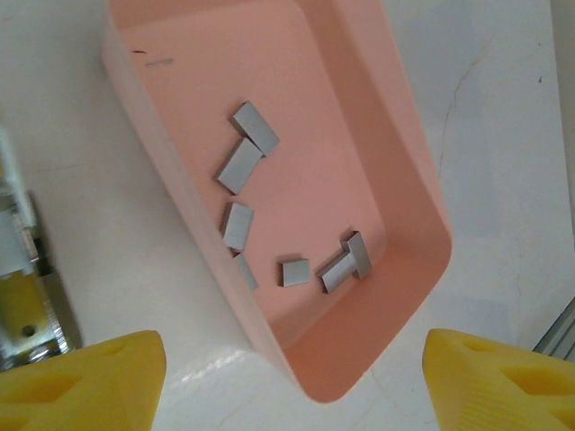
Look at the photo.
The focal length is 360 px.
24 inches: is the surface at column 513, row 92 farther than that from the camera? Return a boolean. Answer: false
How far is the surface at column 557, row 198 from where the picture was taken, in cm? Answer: 45.5
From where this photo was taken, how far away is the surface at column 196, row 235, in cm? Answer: 15.1
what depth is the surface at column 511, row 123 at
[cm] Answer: 37.2
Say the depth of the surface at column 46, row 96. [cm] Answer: 12.6
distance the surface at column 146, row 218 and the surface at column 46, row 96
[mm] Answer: 56
